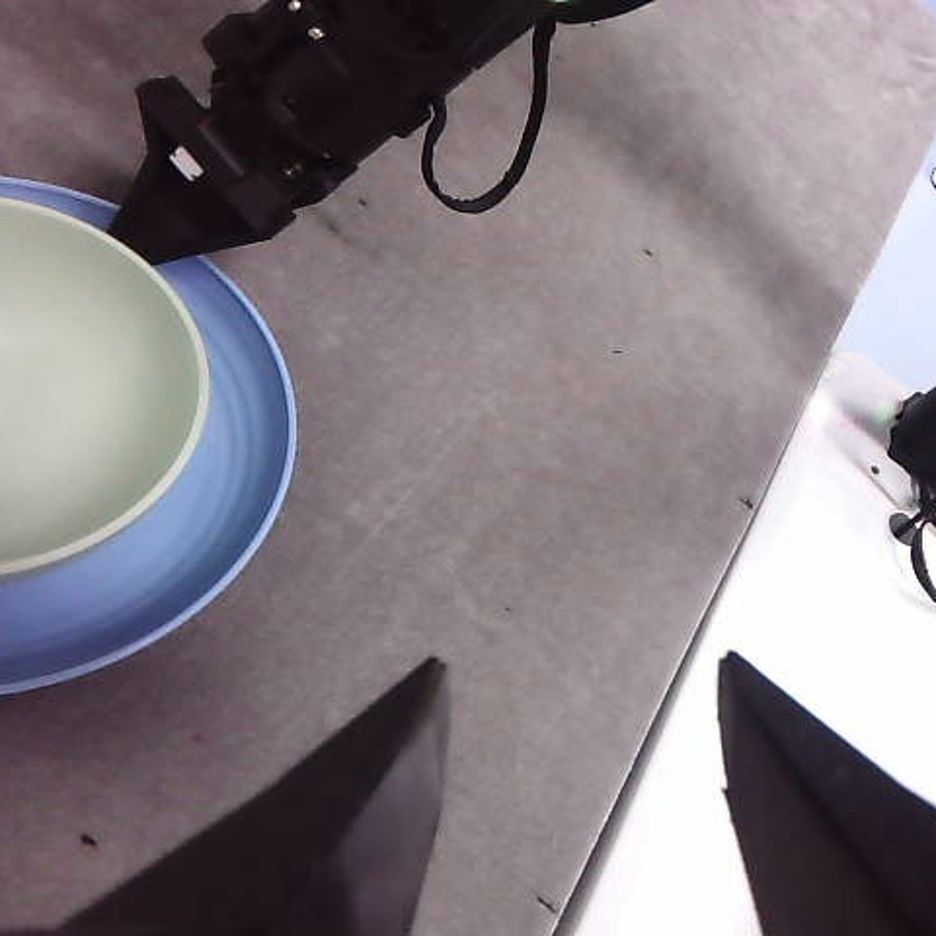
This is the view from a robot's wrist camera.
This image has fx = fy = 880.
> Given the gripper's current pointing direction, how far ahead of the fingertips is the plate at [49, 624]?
about 14.8 cm
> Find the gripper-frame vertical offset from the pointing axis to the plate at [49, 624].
down: 7.8 cm
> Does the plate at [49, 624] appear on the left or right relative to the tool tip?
left
